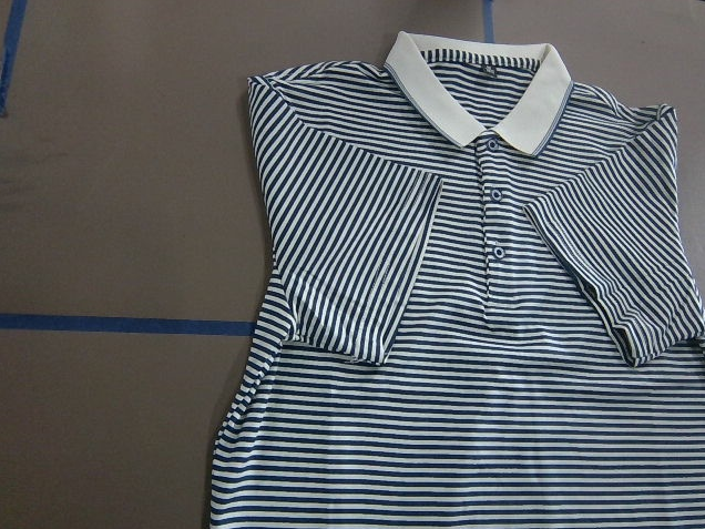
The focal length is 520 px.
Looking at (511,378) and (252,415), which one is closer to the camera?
(252,415)

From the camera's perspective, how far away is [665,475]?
40.5 cm

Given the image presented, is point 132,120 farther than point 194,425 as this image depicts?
Yes

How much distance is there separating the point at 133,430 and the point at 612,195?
0.441m

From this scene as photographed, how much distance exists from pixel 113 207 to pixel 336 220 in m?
0.160

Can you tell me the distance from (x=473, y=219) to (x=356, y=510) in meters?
0.242

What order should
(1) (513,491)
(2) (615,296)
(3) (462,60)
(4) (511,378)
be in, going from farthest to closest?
(3) (462,60)
(2) (615,296)
(4) (511,378)
(1) (513,491)

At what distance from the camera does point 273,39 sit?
44.1 cm

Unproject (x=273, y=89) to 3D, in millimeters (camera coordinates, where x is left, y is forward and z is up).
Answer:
(63, 412, 140)

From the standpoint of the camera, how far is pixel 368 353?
369mm

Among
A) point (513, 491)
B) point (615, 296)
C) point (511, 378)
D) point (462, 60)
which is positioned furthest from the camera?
point (462, 60)

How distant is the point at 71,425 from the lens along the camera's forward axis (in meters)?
0.321

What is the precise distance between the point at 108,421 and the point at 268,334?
4.49 inches

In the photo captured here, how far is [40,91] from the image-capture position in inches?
14.85

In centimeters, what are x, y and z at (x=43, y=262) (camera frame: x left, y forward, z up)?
(20.6, 34.4, 0.1)

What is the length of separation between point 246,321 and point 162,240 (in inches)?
3.27

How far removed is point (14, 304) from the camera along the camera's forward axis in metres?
0.333

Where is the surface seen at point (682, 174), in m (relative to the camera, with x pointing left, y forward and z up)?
(-0.328, 0.511, 0.089)

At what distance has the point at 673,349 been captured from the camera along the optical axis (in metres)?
0.437

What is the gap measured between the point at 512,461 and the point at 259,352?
202 mm

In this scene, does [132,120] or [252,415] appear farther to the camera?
[132,120]

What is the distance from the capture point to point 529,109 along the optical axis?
477 millimetres

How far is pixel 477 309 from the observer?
40.4 centimetres
